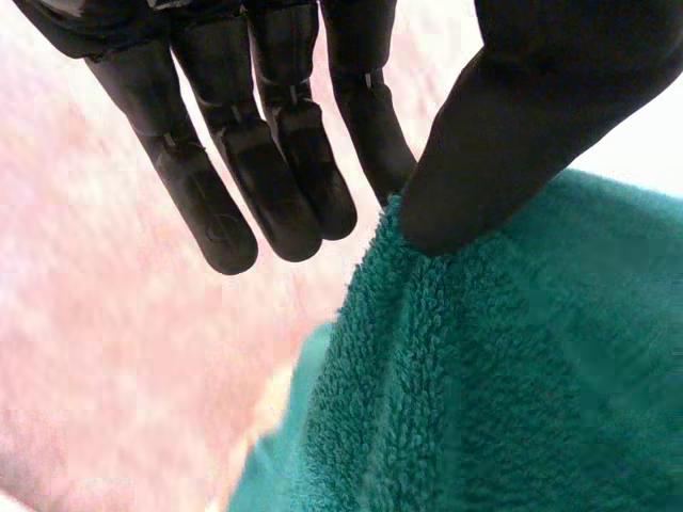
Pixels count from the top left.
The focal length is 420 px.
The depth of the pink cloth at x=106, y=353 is 18.3 inches.
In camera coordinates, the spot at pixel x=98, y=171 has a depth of 18.4 inches.
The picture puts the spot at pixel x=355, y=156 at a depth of 22.2 inches.
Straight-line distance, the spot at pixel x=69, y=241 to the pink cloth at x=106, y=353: 5.1 inches.
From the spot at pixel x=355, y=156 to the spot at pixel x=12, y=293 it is 16.8 inches.
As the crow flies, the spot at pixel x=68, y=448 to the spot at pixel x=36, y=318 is 5.7 inches.
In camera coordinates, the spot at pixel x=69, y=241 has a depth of 18.0 inches.
